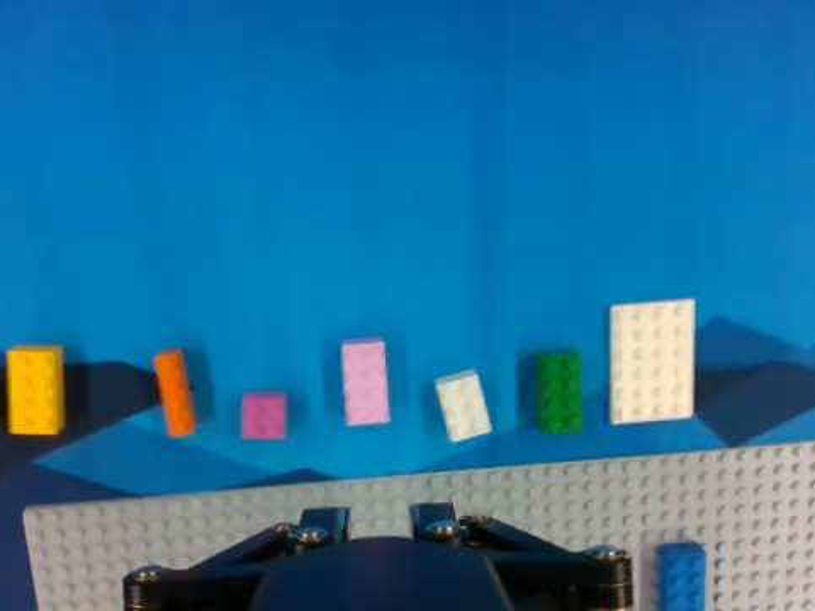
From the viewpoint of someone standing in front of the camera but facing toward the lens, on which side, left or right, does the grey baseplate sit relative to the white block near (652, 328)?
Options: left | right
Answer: left
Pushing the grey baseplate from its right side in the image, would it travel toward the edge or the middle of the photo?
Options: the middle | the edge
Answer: the middle
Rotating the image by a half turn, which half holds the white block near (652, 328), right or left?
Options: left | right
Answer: left
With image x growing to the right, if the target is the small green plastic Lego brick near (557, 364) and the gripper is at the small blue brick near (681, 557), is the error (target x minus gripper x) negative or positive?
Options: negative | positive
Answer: negative
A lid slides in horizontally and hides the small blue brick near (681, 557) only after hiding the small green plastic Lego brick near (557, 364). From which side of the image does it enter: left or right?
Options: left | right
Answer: left
